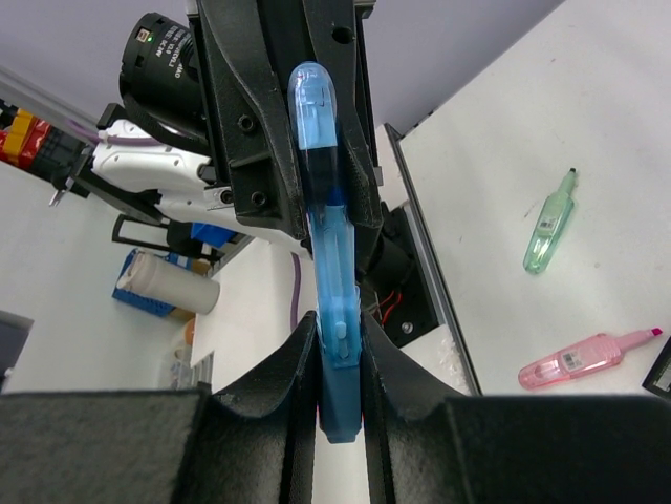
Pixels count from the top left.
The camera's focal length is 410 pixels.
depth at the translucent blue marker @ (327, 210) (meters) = 0.11
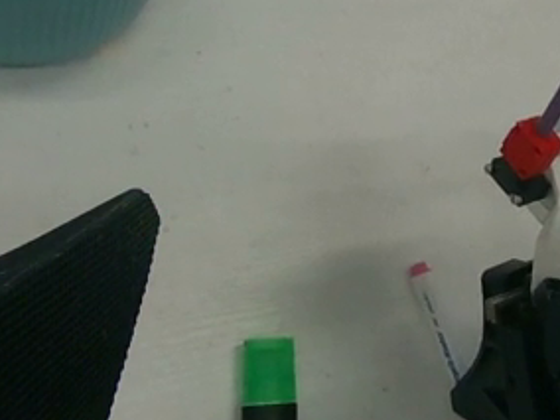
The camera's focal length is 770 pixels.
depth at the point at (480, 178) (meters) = 0.49
